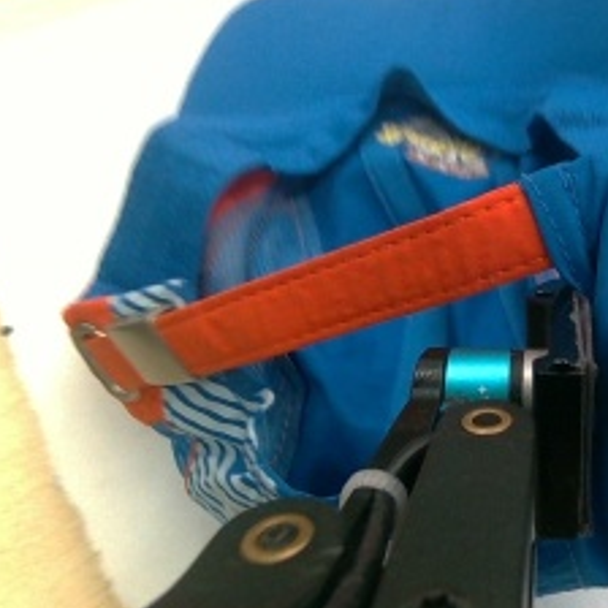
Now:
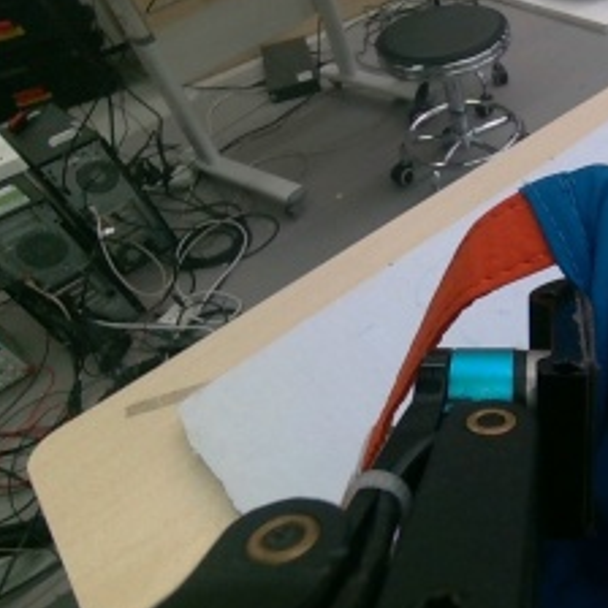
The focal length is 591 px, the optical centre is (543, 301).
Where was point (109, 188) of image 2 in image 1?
out of view
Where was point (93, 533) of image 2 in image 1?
out of view
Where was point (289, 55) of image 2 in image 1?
out of view
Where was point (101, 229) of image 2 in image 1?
out of view
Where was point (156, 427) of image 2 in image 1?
out of view
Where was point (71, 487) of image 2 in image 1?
out of view
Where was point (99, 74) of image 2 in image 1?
out of view
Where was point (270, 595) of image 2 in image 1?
on the gripper
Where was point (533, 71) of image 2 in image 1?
out of view
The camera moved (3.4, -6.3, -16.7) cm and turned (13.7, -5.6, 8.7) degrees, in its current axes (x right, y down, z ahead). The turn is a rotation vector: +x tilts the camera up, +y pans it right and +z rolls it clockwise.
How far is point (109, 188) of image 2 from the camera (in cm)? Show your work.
Same point in image 1: out of view, so can't triangulate
Depth ≈ 138.7 cm
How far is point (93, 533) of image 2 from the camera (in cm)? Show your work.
Same point in image 1: out of view, so can't triangulate
Depth ≈ 37.9 cm
